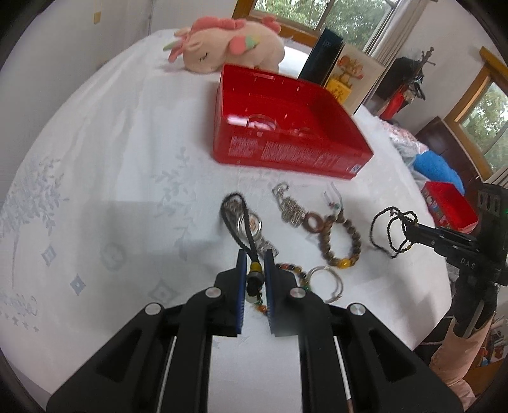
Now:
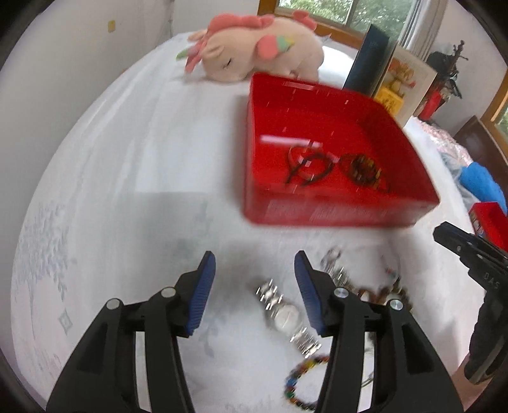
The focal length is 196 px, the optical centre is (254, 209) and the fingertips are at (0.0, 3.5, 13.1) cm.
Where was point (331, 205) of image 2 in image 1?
[278, 143]
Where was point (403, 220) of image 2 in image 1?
[343, 169]
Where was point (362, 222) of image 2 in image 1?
[305, 166]
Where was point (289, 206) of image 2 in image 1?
[245, 142]
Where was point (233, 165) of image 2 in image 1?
[205, 127]
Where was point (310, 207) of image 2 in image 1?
[262, 144]
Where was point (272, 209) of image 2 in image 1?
[233, 146]
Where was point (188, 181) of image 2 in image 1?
[170, 137]
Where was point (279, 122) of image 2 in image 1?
[243, 103]
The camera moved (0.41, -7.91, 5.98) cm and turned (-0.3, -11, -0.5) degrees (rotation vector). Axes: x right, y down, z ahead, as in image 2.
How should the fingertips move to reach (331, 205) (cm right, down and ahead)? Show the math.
Same point in image 1: (278, 143)
Lens distortion: small
Corrected for the turn = (278, 143) rotated by (0.3, 11, 0.5) degrees = (318, 139)
Shift in y = 139 - 205 = -66 px
Pixels from centre = 139 - 209 = -70 px
Depth = (focal length * move down - pixels from centre * move ahead) / shift = (196 * (-7.91) - (-70) * 5.98) / (-66) = (-1550.36 - (-418.6)) / (-66) = -1131.76 / (-66) = 17.1 cm
Right of the camera: about 7.1 cm
Down from the camera: about -0.3 cm
Offset = (right, down, depth) - fingertips = (7.1, -0.3, 17.1) - (0.0, 3.5, 13.1) = (7.1, -3.8, 4.0) cm
If I closed now, would that point be between the fingertips? no
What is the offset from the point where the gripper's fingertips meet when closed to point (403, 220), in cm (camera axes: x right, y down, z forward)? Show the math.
Same point in image 1: (343, 169)
Lens distortion: too large to triangulate
Depth: about 19.4 cm
Right of the camera: about 18.8 cm
Down from the camera: about 1.4 cm
Offset = (right, down, depth) - fingertips = (18.8, 1.4, 19.4) - (0.0, 3.5, 13.1) = (18.8, -2.1, 6.3) cm
If I closed now, would that point be between the fingertips? no
